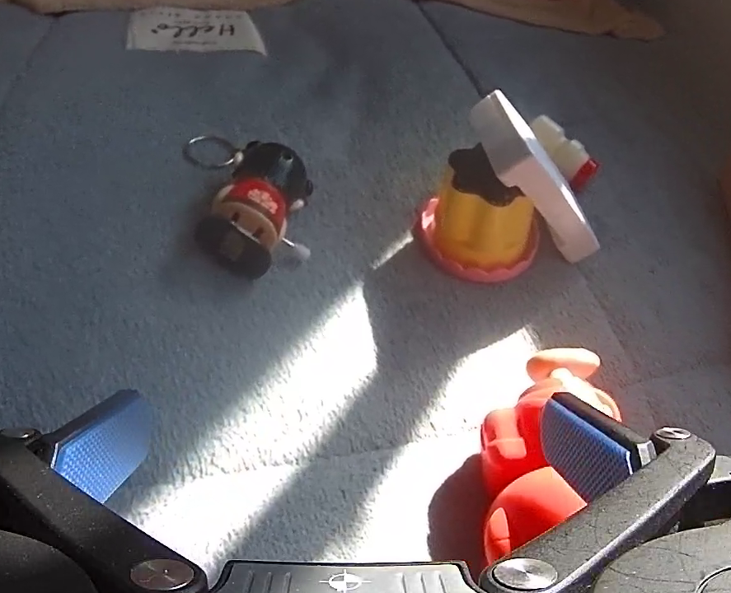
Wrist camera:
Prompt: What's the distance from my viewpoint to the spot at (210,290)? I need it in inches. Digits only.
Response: 8.6

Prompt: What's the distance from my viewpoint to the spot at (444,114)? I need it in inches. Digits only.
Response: 13.1

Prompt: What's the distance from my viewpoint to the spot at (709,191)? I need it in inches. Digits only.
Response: 14.1

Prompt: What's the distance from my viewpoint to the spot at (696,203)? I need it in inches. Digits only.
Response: 13.4

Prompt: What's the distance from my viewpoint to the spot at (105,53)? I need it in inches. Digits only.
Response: 12.2

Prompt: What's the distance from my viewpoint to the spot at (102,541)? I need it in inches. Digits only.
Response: 2.7

